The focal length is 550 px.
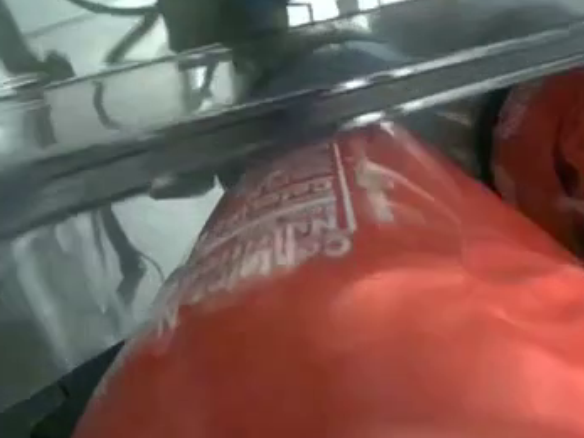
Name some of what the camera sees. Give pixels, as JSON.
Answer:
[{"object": "red can", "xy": [401, 347]}]

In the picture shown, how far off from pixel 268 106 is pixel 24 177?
0.076 m

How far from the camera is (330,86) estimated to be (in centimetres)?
15.9

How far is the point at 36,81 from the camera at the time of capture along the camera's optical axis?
160 mm

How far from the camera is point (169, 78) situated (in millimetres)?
161

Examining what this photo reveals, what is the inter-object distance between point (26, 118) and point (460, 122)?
0.128 meters

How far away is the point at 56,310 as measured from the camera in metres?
0.175

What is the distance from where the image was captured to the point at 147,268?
180 mm

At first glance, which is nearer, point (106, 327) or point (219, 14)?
point (219, 14)

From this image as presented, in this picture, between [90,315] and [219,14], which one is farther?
[90,315]

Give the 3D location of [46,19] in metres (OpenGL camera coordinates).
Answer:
(-0.071, 0.057, -0.158)

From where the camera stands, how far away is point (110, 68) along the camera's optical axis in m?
0.161

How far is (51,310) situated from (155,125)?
2.71 inches

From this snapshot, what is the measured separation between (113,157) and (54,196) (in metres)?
0.021

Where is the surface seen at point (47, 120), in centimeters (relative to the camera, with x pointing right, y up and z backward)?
(-7.2, 2.9, -16.2)

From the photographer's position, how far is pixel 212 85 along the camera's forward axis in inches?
6.37

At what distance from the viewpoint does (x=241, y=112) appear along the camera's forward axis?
16.4 centimetres
